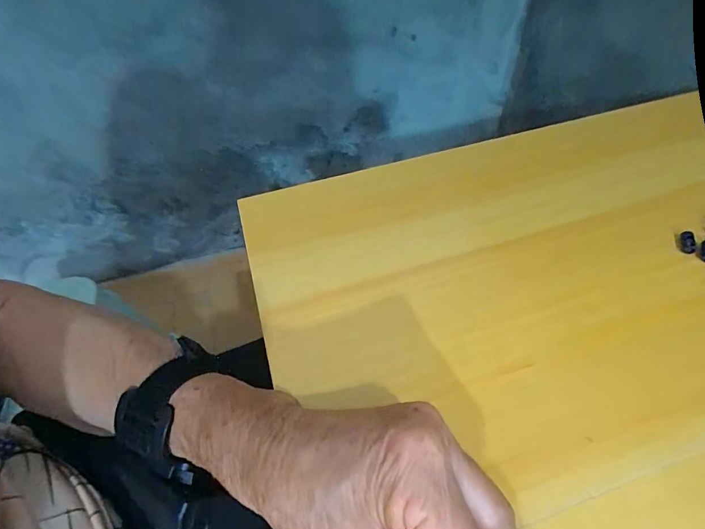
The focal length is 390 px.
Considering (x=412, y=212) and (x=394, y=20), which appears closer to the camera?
(x=412, y=212)

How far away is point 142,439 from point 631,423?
26.3 centimetres

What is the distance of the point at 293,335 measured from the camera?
0.861ft

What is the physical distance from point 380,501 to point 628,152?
37.7 cm

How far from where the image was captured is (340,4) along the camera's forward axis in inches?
18.18

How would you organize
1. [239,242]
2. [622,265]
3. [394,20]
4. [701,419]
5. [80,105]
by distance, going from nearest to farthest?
[701,419]
[622,265]
[394,20]
[80,105]
[239,242]

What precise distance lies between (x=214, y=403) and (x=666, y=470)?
23.2 cm

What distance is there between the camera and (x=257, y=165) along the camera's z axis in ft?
2.884

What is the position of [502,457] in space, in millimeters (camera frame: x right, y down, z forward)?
(80, 103, 206)

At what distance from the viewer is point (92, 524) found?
0.747 ft

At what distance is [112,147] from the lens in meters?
0.790

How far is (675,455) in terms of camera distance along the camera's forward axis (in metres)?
0.204

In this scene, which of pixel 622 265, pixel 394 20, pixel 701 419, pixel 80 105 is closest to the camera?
pixel 701 419

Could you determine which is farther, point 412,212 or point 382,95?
point 382,95

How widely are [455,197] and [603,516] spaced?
0.233 metres

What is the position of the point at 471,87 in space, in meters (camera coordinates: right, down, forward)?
(0.257, -0.381, 0.828)

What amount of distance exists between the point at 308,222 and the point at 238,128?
57.0 centimetres

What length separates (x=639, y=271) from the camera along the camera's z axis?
280 millimetres

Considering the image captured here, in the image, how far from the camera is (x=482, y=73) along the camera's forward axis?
0.800m

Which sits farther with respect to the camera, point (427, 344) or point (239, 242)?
point (239, 242)

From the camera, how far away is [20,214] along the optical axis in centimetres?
81.3

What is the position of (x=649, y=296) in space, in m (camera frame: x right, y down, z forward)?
(0.205, 0.022, 0.266)

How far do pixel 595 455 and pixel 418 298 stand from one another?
0.131 meters
